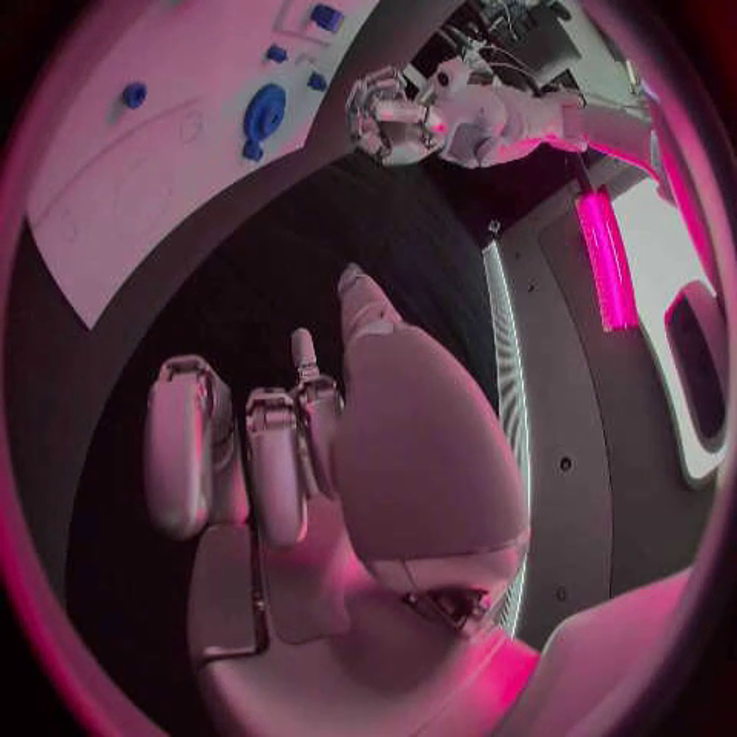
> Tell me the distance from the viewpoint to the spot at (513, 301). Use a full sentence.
Looking through the camera, the spot at (513, 301) is about 177 cm away.
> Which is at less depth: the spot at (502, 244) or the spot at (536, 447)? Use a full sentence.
Checking the spot at (502, 244) against the spot at (536, 447), the one with less depth is the spot at (536, 447).
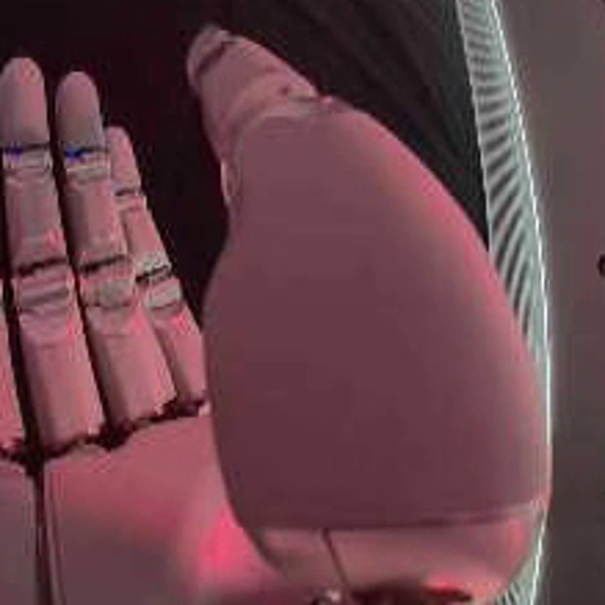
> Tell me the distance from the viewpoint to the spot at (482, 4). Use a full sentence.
Looking through the camera, the spot at (482, 4) is about 165 cm away.
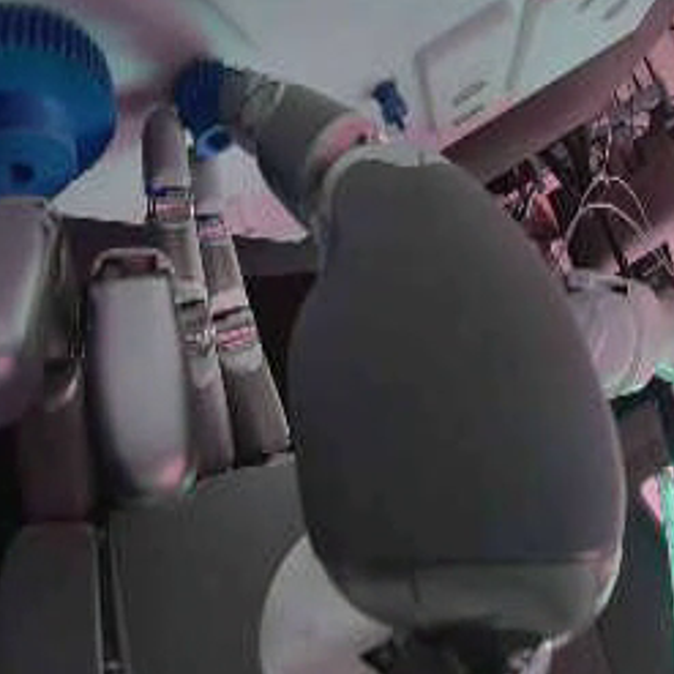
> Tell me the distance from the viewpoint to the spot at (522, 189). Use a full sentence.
Looking through the camera, the spot at (522, 189) is about 144 cm away.
